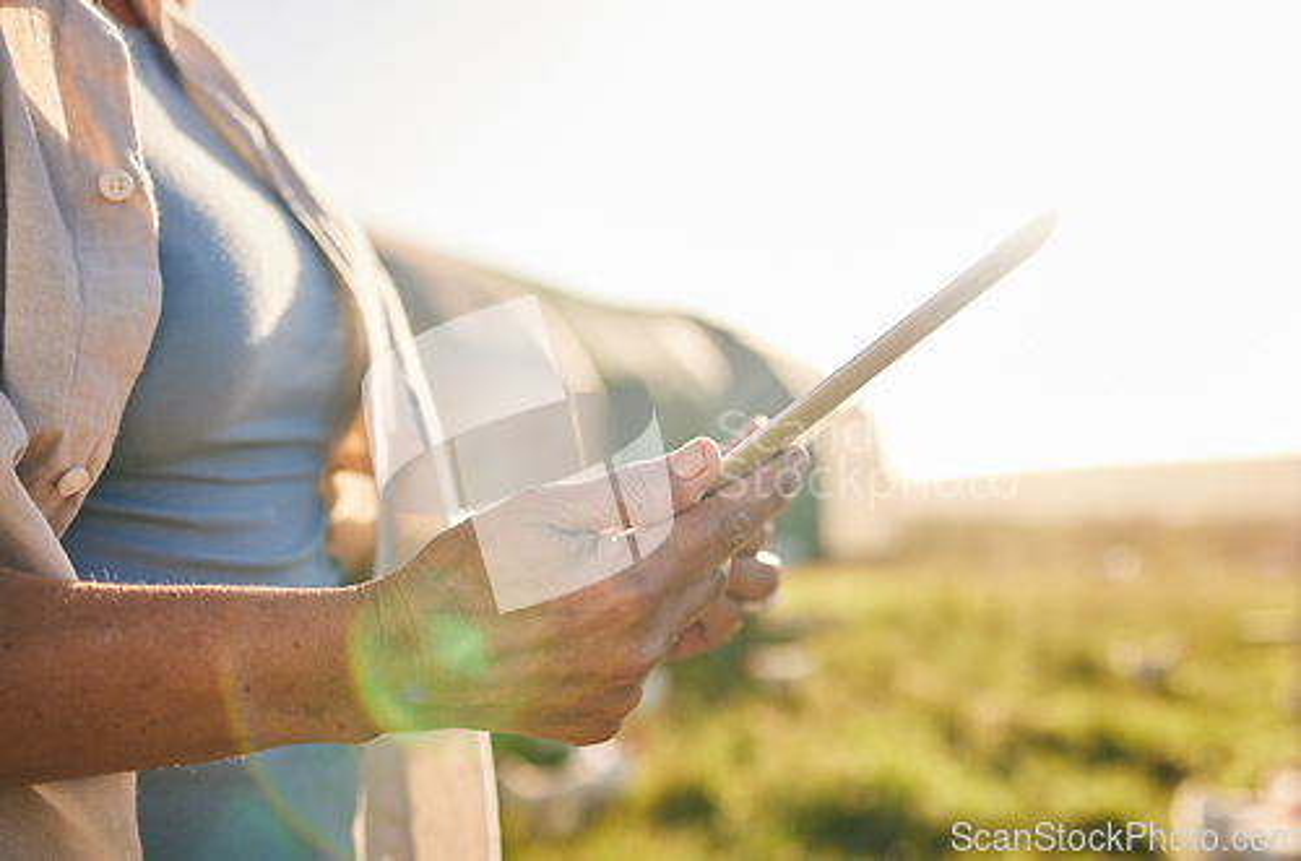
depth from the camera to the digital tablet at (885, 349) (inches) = 19
